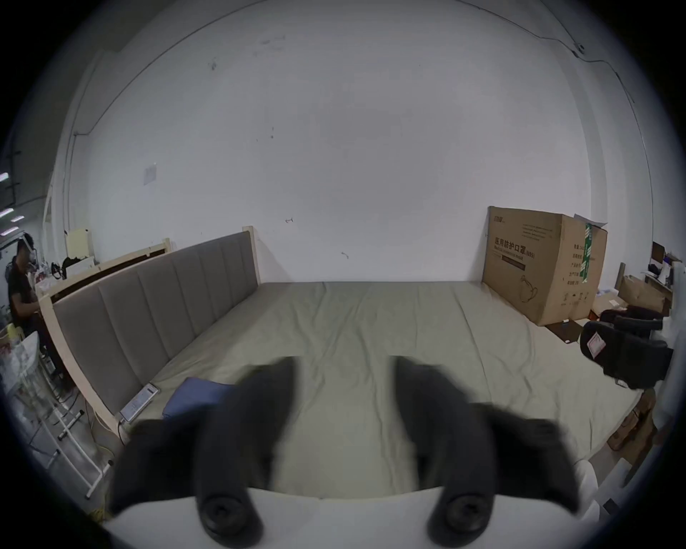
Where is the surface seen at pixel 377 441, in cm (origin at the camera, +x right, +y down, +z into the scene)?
(7.1, 34.4, 32.4)

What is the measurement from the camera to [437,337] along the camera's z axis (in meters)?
0.654

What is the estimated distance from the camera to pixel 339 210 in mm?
1145

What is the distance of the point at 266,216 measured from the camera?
1.186 meters

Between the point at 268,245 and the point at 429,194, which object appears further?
the point at 268,245

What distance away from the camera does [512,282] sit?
84.9 centimetres

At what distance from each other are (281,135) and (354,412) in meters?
1.384

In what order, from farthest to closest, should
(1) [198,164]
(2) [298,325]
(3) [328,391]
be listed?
(1) [198,164], (2) [298,325], (3) [328,391]

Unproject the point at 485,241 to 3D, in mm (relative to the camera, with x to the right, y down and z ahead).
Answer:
(929, -220, 1110)

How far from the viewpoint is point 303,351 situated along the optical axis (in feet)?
2.071

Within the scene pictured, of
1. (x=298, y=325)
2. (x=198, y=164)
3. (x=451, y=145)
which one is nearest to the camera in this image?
(x=298, y=325)

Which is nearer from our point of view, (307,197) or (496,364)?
(496,364)

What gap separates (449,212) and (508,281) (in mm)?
534

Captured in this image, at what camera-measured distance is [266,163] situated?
3.542 ft

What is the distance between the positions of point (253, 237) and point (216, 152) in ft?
2.273

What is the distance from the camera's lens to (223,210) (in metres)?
1.190

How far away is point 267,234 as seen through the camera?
1222mm

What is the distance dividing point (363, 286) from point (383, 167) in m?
0.702

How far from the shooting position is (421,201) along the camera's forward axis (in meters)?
1.085

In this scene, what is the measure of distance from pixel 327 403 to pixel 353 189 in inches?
41.40

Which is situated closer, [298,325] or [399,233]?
[298,325]

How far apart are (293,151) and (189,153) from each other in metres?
0.875

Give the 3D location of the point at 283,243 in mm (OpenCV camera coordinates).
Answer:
(-373, -200, 1233)
